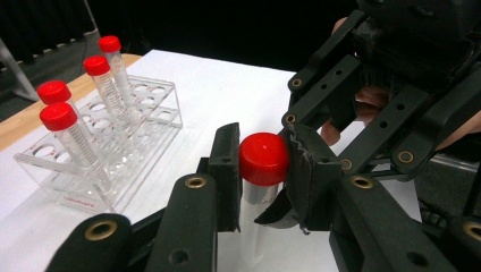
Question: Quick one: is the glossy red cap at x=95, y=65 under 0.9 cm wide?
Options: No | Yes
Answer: No

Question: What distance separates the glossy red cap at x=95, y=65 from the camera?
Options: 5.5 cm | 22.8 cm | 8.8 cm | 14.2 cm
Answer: 22.8 cm

